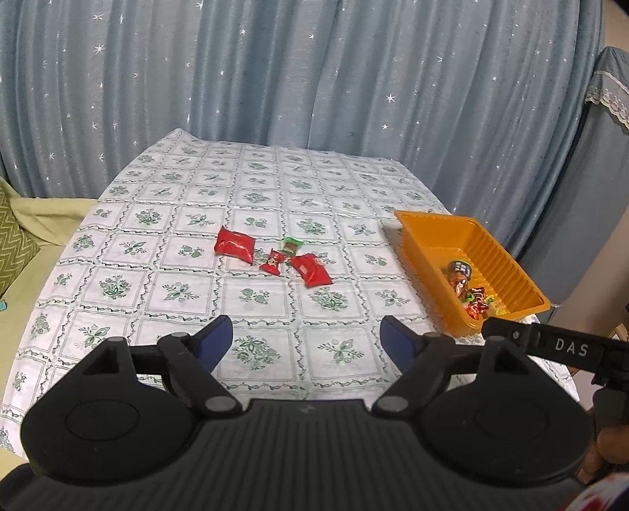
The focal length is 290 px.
Which is nearer to the camera, would you say: the point at column 494, row 346 or the point at column 184, row 267? Answer: Going with the point at column 494, row 346.
Checking: how far is the point at column 246, row 248 from my camera right now? Use cm. Answer: It's roughly 43.1 centimeters from the lens.
Is the point at column 107, row 48 less than 34 centimeters out from the lens? Answer: no
